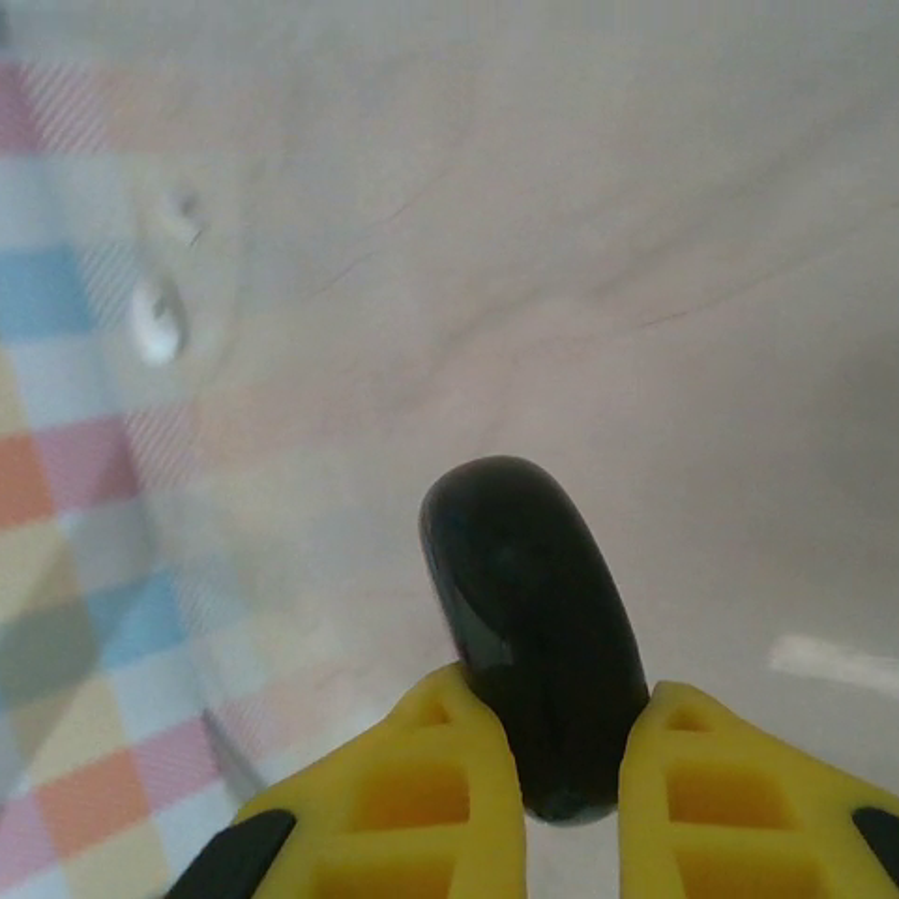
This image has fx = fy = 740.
[request] Ignore everything else; how wide is the charging case?
[reply] I'd estimate 21 millimeters.
[request] How far does the camera sit from the charging case?
[reply] Around 81 millimeters.
